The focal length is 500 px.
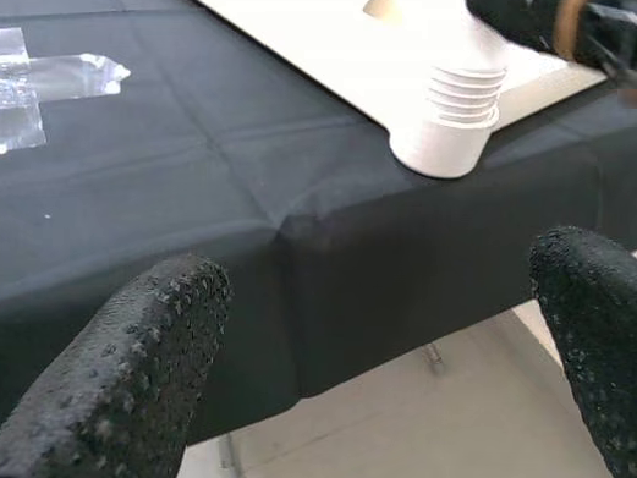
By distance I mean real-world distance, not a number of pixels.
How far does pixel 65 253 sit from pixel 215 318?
5.62 inches

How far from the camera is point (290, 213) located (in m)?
0.242

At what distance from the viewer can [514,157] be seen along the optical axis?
0.285m

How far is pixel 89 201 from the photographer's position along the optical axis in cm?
23.4

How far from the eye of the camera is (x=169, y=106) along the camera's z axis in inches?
11.87

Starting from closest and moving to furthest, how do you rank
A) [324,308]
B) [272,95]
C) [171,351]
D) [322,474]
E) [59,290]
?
[171,351] < [59,290] < [324,308] < [272,95] < [322,474]

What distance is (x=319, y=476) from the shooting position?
810 millimetres

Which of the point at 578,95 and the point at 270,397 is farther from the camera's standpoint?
the point at 578,95

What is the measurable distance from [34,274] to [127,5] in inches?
11.30

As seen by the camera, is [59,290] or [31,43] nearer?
[59,290]

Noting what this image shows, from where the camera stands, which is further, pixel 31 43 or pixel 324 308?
pixel 31 43

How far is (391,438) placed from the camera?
852 millimetres

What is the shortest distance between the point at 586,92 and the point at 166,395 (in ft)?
1.257

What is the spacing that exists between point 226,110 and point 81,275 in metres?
0.141

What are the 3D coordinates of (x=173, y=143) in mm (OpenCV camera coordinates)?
(-78, -52, 274)

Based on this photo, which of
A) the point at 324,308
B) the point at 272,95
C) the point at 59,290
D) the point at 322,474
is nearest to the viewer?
the point at 59,290

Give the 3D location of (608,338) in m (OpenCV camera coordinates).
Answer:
(0.045, 0.015, 0.075)

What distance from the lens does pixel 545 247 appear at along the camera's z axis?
0.311 ft

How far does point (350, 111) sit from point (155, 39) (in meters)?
0.161

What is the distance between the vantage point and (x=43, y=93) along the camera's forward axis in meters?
0.296

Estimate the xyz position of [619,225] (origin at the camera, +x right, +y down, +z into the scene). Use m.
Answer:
(0.220, -0.010, 0.351)

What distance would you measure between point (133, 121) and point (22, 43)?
124 millimetres

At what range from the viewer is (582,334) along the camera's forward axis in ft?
0.266
